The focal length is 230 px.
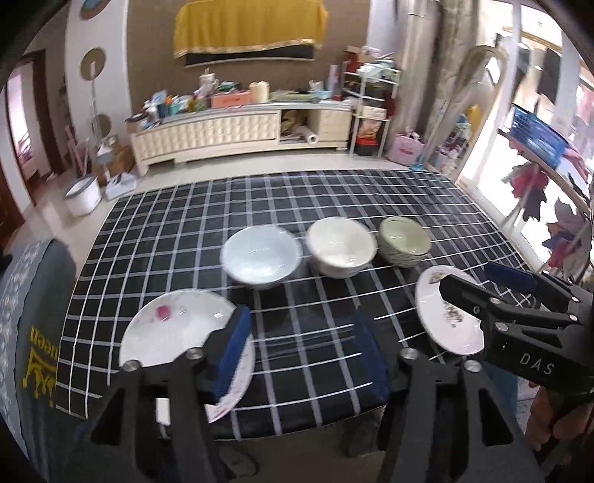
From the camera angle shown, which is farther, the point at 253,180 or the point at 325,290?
the point at 253,180

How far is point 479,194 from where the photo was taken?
1.474 metres

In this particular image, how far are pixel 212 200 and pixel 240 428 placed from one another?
1.478 feet

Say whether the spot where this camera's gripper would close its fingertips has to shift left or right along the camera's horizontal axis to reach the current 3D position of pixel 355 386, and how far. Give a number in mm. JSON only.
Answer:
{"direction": "right", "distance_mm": 69}

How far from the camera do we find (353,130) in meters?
1.616

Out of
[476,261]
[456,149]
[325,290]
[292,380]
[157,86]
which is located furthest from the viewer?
[456,149]

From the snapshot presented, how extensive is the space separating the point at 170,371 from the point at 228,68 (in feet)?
6.258

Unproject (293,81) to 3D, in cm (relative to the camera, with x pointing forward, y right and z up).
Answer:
(147.1, -5.4, 135.2)

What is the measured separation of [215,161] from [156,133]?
1.665ft

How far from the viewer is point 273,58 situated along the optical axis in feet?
4.151

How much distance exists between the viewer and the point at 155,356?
22.4 cm

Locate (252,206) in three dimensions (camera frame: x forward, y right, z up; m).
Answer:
(0.473, -0.103, 0.090)

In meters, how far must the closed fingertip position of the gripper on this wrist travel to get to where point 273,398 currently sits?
0.173

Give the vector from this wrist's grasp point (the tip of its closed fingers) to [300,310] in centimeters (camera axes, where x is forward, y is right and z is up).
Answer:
(18.5, 0.0, -5.2)

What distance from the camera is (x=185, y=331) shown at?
0.828ft

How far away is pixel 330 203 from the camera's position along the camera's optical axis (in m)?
0.502

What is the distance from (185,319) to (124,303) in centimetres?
14.1

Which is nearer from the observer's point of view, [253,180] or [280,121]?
[253,180]

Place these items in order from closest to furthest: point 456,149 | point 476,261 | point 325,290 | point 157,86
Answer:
point 325,290
point 476,261
point 157,86
point 456,149

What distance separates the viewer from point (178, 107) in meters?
1.170

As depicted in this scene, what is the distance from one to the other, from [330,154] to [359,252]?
5.002 feet

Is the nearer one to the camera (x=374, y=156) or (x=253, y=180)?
(x=253, y=180)

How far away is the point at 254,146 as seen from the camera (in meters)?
1.518

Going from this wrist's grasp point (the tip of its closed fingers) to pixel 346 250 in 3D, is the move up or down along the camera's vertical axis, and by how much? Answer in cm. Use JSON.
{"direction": "up", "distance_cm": 3.3}

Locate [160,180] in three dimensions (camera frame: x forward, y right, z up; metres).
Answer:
(1.319, -0.973, 0.479)

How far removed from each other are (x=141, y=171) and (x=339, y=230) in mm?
1707

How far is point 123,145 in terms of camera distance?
133.6 cm
